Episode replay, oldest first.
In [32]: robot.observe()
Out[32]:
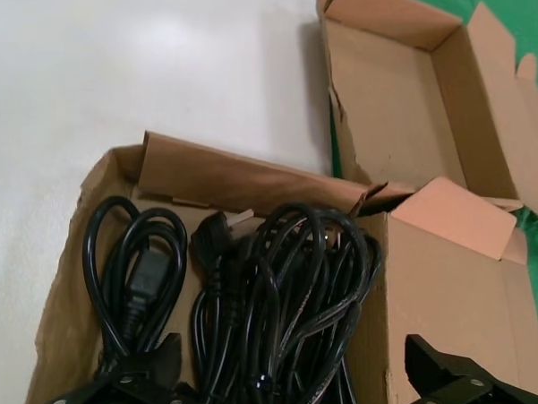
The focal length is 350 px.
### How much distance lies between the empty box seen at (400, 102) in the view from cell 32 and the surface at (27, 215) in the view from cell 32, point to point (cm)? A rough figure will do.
39 centimeters

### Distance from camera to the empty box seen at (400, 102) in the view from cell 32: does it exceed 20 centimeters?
Yes

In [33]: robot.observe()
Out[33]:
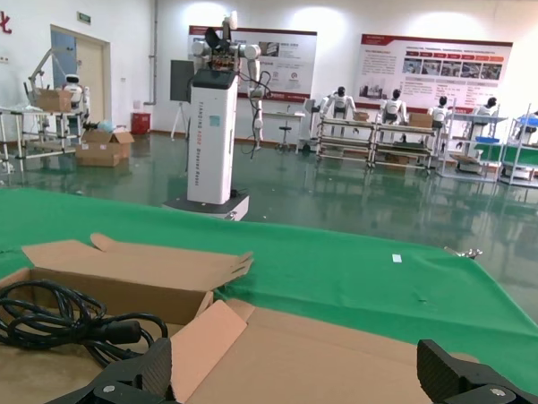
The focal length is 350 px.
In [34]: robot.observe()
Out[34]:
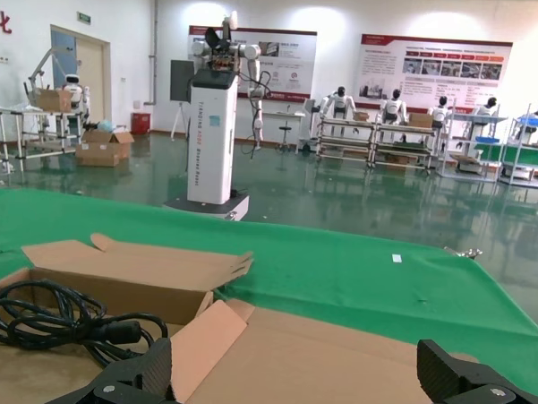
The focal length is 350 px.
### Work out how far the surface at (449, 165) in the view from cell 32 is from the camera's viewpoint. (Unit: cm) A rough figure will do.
41 centimeters

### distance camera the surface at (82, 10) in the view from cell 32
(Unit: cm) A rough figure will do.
30 centimeters

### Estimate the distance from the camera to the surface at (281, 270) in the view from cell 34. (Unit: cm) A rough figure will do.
62 centimeters

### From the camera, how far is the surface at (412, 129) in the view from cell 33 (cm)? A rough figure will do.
556 centimeters

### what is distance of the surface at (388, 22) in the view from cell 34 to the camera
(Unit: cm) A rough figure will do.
605 centimeters

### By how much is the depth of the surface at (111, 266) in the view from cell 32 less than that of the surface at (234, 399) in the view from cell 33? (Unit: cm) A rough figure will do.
10 centimeters

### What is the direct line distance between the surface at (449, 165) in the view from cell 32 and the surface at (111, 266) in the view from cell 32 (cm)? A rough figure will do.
37 centimeters

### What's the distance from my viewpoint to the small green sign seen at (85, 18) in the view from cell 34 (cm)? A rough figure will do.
562 centimeters

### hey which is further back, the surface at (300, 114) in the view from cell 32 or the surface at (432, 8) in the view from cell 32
The surface at (432, 8) in the view from cell 32

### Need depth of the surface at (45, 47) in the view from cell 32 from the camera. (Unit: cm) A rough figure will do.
28 centimeters

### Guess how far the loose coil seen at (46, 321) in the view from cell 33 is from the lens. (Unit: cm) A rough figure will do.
38 centimeters

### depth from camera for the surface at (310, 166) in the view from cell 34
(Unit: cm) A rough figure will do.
556 centimeters

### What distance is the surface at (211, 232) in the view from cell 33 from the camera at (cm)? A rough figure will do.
77 centimeters

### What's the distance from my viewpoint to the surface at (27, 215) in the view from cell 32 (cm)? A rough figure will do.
24 centimeters

